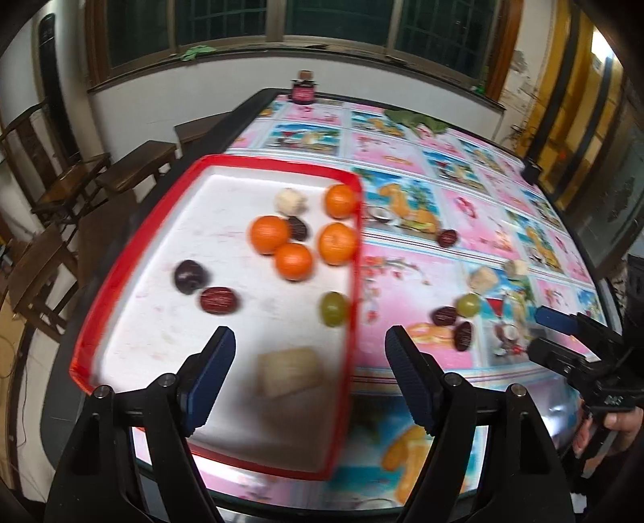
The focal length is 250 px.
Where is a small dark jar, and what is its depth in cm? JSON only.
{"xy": [304, 89], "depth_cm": 49.1}
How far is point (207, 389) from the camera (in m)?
0.074
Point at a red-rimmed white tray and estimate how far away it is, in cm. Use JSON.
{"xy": [121, 282], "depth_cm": 17.4}
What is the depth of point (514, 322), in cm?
20.3
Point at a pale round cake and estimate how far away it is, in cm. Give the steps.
Location: (289, 200)
Opposite edges: (274, 202), (306, 202)
Size in the image = 306 − 274 = 32 px
Actual size ≈ 3.3 cm
Depth = focal length × actual size ÷ size in the image = 250 × 3.3 ÷ 32 = 25.8 cm
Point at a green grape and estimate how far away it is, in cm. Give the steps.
Location: (333, 308)
Opposite edges: (334, 291), (334, 327)
Size in the image = 327 − 291 = 36 px
Actual size ≈ 2.7 cm
Depth = focal length × actual size ÷ size in the image = 250 × 2.7 ÷ 36 = 18.8 cm
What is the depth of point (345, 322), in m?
0.187
